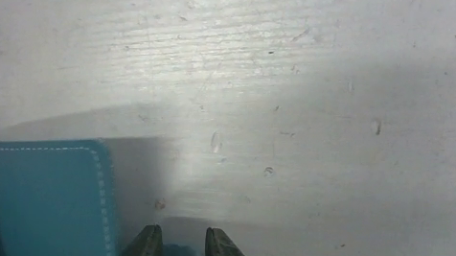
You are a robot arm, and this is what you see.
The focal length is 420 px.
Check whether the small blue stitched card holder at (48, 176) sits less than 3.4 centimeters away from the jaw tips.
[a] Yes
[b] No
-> [b] No
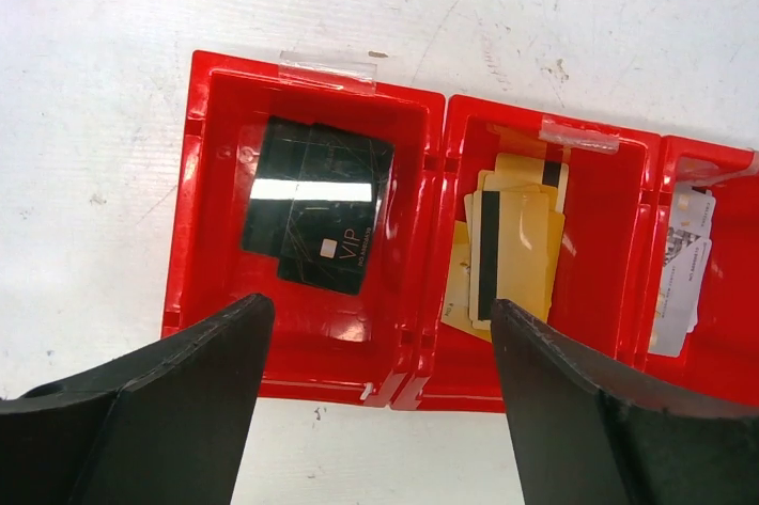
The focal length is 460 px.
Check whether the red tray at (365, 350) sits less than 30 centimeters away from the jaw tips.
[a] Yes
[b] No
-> [a] Yes
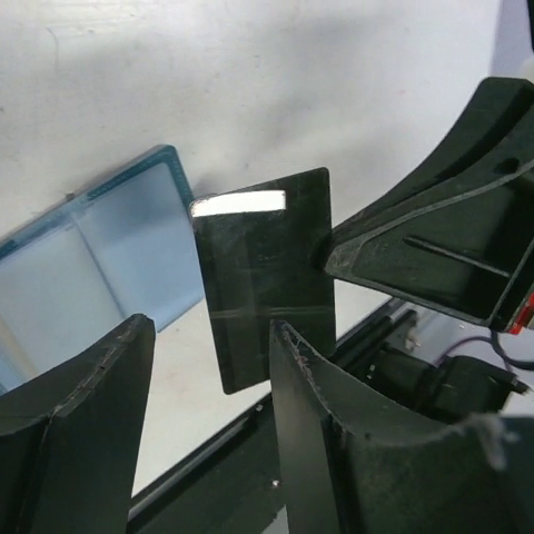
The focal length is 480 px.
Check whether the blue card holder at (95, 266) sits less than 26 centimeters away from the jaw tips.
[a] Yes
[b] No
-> [a] Yes
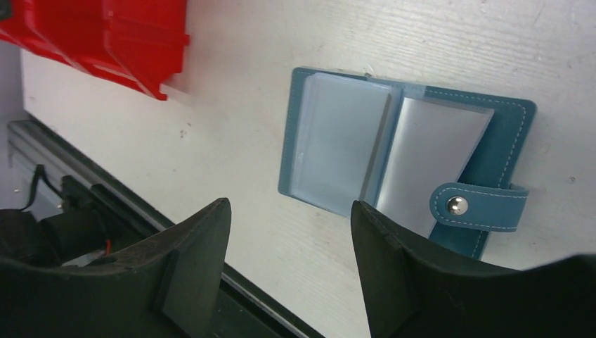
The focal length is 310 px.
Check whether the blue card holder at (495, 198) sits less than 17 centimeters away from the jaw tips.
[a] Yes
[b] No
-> [a] Yes
